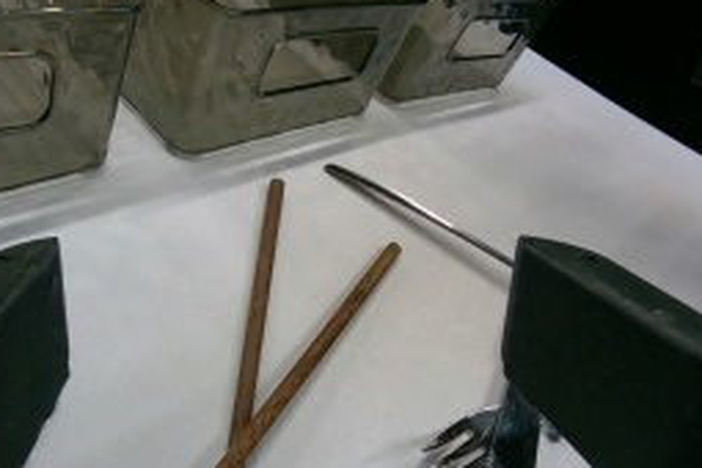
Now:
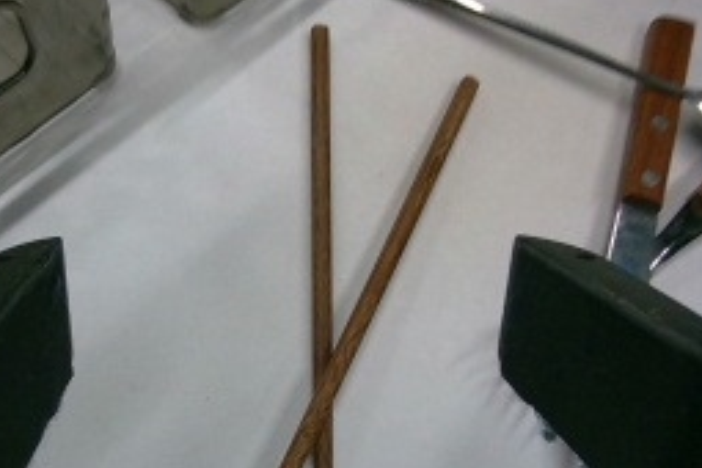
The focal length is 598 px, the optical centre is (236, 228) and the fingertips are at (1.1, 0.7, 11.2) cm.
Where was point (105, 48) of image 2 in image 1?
[100, 144]
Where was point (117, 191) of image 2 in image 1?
[79, 250]
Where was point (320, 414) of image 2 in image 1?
[233, 465]
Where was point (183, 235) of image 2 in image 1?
[130, 297]
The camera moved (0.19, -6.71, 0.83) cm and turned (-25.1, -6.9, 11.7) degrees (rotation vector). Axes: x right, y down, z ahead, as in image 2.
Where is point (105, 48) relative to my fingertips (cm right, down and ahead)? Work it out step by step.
Match in image 1: (100, 144)
Lens distortion: small
With the camera's turn undone = (100, 144) rotated by (25.1, 6.9, -11.7) degrees = (113, -125)
Parallax in y = -125 - 48 = -173 px
Pixels from centre = -125 - 228 = -353 px
Depth = (focal length * move down - pixels from centre * move ahead) / parallax = (598 * (-6.71) - (-353) * 0.83) / (-173) = (-4012.58 - (-292.99)) / (-173) = -3719.59 / (-173) = 21.5 cm
Right of the camera = (x - centre x) * depth / focal length = (105 - 236) * 21.5 / 598 = -4.7 cm
Down from the camera = (y - centre y) * depth / focal length = (48 - 228) * 21.5 / 598 = -6.5 cm
Offset = (right, down, depth) - fingertips = (-4.7, -6.5, 21.5) - (1.1, 0.7, 11.2) = (-5.8, -7.2, 10.3) cm
Would the fingertips close on that exact spot? no
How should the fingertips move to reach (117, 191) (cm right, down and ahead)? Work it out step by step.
Match in image 1: (79, 250)
Lens distortion: small
With the camera's turn undone = (79, 250) rotated by (25.1, 6.9, -11.7) degrees = (126, 6)
Parallax in y = 6 - 191 = -185 px
Pixels from centre = 6 - 228 = -222 px
Depth = (focal length * move down - pixels from centre * move ahead) / parallax = (598 * (-6.71) - (-222) * 0.83) / (-185) = (-4012.58 - (-184.26)) / (-185) = -3828.32 / (-185) = 20.7 cm
Right of the camera = (x - centre x) * depth / focal length = (117 - 236) * 20.7 / 598 = -4.1 cm
Down from the camera = (y - centre y) * depth / focal length = (191 - 228) * 20.7 / 598 = -1.3 cm
Offset = (right, down, depth) - fingertips = (-4.1, -1.3, 20.7) - (1.1, 0.7, 11.2) = (-5.2, -2.0, 9.5) cm
Would the fingertips close on that exact spot? no
